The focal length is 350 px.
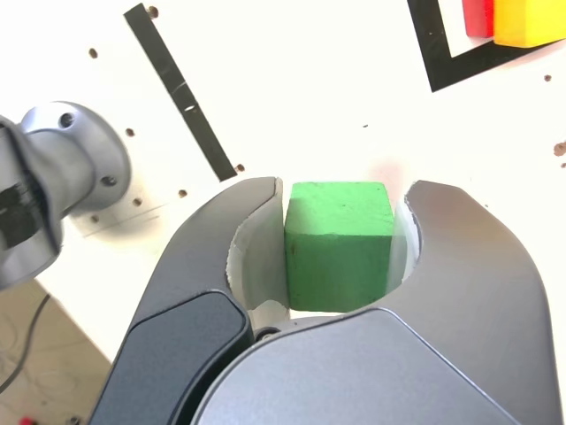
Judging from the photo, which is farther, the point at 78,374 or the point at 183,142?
the point at 78,374

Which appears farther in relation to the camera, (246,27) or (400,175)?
(400,175)

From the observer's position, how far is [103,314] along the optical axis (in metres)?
0.428

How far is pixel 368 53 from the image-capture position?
0.248 meters

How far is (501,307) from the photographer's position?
6.0 cm

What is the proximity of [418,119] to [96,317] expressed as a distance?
43.0cm

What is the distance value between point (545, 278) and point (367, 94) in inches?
9.29

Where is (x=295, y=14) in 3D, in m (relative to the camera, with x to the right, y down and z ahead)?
(0.011, -0.141, 0.244)

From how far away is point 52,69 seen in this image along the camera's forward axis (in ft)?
0.949

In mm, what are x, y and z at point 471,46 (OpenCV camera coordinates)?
(133, -115, 237)

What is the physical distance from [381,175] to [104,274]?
1.057ft

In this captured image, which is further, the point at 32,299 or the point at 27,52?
the point at 32,299

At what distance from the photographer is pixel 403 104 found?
261mm

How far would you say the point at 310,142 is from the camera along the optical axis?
0.937ft

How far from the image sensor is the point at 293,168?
0.981ft

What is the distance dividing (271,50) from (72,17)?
0.160m

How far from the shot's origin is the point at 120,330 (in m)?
0.438

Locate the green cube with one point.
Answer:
(338, 243)
